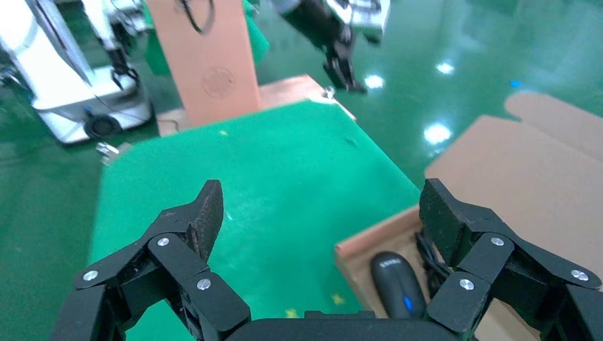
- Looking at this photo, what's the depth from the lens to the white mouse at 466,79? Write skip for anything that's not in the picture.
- skip
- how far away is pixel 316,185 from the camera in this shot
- Approx. 0.617 metres.
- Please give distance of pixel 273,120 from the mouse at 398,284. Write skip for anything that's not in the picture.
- Approx. 0.493 metres.
